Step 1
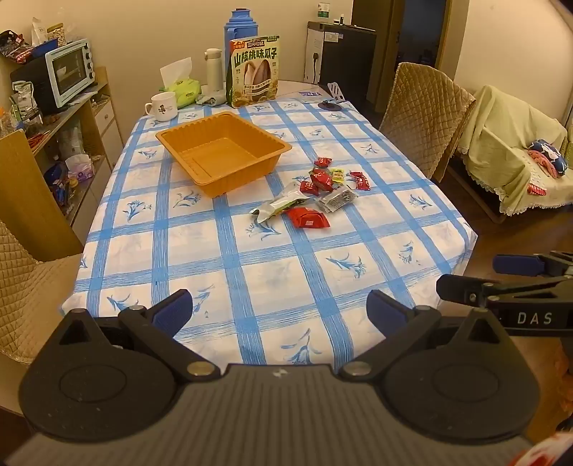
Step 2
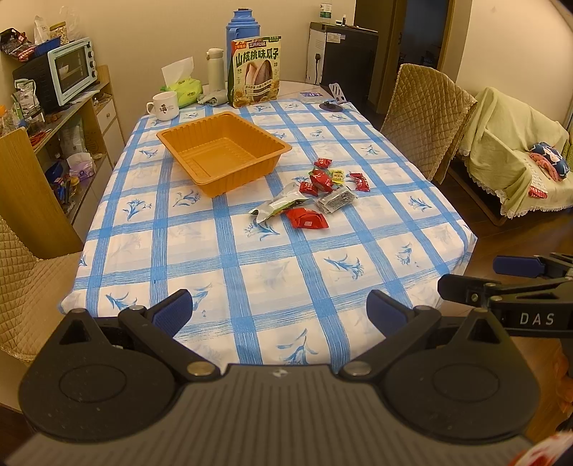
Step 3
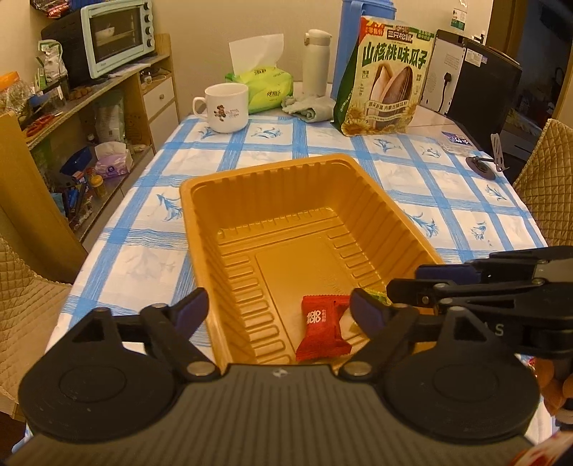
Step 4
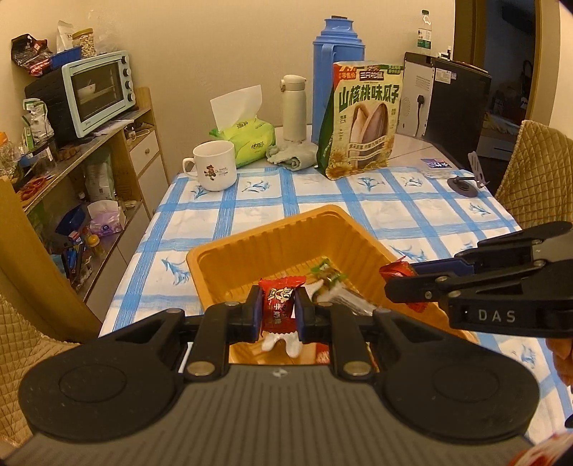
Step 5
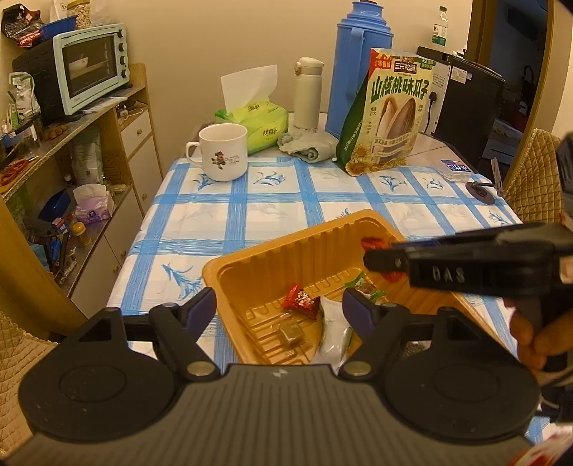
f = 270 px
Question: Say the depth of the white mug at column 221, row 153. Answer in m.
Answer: It's roughly 0.411 m from the lens.

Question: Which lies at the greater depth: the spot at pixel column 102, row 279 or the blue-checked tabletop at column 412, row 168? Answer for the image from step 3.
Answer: Probably the blue-checked tabletop at column 412, row 168.

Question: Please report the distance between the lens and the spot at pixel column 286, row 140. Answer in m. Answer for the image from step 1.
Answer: Around 0.685 m.

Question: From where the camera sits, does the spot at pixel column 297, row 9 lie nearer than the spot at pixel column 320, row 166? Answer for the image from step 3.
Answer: no

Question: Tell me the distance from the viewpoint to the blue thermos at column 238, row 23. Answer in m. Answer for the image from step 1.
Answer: Estimated at 0.734 m.

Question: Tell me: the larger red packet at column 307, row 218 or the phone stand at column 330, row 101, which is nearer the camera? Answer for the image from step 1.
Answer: Pretty sure it's the larger red packet.

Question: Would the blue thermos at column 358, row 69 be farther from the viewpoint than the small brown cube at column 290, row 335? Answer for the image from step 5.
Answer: yes

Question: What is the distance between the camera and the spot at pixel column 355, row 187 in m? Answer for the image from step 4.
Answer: Looks like 0.527 m.

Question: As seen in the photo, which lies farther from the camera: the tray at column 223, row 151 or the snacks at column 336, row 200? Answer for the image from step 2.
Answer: the tray

